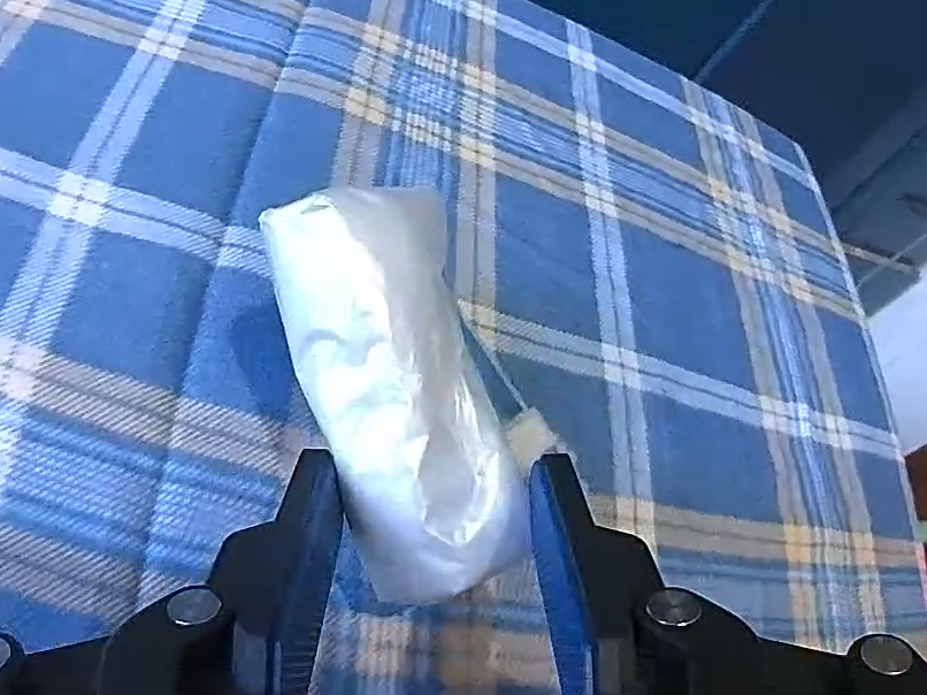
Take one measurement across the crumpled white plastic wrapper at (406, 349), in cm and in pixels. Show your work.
Real span ≈ 7.0 cm
Endpoints: (350, 186), (485, 580)
Span in pixels = √((485 - 350)² + (580 - 186)²) = 416 px
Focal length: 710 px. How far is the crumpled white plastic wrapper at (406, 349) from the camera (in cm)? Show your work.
Distance from the camera = focal length · real span / span in pixels = 710 · 7.0 / 416 = 11.9 cm
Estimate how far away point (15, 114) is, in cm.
15.8
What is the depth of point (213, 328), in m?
0.153
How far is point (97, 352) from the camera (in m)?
0.137
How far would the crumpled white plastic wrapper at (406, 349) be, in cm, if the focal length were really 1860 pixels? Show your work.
Distance from the camera = focal length · real span / span in pixels = 1860 · 7.0 / 416 = 31.3 cm
